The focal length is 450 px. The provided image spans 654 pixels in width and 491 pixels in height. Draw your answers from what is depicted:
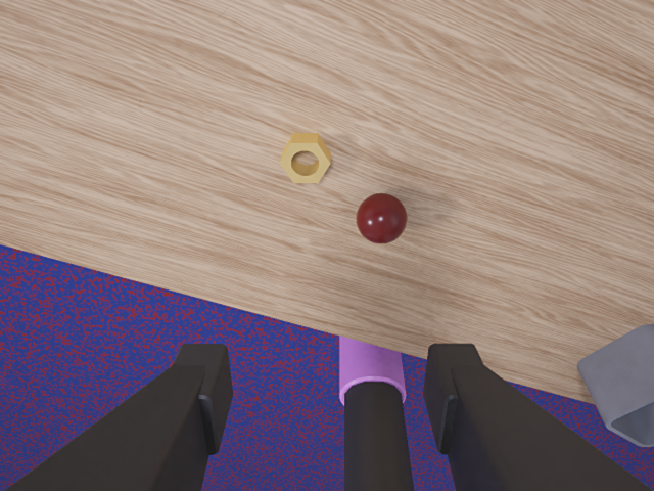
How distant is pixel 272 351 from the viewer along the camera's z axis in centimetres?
158.8

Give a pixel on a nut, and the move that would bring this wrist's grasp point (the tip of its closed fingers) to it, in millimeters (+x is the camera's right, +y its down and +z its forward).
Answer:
(306, 170), offset (-19, -97, 304)

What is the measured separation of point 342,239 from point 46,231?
31.1 centimetres

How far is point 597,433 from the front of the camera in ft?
6.109

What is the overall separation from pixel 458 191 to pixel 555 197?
0.094 metres

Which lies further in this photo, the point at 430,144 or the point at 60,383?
the point at 60,383

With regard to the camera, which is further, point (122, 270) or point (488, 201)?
point (122, 270)

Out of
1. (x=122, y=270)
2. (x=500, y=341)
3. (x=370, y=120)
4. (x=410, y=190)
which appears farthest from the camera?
(x=500, y=341)

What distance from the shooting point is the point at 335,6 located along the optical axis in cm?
33.3

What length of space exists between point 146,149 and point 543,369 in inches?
21.51

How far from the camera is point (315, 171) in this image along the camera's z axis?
398mm

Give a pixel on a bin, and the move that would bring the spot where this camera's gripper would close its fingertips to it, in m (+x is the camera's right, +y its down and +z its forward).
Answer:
(624, 385), offset (0.343, 0.132, 0.414)

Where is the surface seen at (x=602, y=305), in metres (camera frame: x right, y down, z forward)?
(0.317, 0.069, 0.517)

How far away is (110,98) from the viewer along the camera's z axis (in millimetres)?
381

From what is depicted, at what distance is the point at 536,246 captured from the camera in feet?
1.530

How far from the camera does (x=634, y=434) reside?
549 mm

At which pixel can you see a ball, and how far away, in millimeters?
(381, 218), 398 millimeters

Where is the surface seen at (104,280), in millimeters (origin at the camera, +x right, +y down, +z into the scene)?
(-691, 110, 1396)

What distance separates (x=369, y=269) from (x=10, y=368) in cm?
177.8

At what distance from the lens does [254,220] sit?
1.494 ft
